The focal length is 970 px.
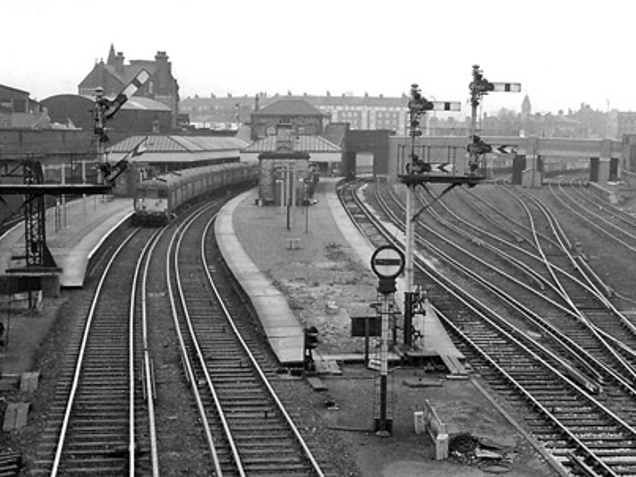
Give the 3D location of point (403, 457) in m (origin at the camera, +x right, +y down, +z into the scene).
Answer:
(1.34, 3.45, 15.28)

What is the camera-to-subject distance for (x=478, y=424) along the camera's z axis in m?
16.5

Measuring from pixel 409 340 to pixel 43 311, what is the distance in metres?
10.5

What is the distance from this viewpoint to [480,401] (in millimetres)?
18076

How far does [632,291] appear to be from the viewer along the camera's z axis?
3061cm

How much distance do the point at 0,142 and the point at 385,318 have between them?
133 feet

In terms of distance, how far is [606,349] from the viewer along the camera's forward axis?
22222 millimetres

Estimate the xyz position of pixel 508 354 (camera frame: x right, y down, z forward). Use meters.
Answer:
(4.31, 2.62, 21.91)

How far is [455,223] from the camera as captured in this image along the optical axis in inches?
2000

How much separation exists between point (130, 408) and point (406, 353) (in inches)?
265

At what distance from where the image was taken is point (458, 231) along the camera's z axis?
1846 inches

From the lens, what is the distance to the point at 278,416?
1699 cm

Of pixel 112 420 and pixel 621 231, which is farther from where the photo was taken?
pixel 621 231

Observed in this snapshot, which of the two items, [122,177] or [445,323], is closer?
[445,323]

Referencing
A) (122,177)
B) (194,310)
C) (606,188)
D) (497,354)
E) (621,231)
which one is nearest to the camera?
(497,354)

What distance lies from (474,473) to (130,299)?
15.8m

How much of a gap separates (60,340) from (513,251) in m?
22.2

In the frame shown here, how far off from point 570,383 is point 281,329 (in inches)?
288

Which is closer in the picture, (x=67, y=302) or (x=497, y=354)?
(x=497, y=354)

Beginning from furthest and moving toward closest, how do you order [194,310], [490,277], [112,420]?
[490,277] → [194,310] → [112,420]

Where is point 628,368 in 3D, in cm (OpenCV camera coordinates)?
(645, 270, 2017)

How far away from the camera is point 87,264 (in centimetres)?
3233

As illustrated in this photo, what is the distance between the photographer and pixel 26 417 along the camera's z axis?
1658 cm
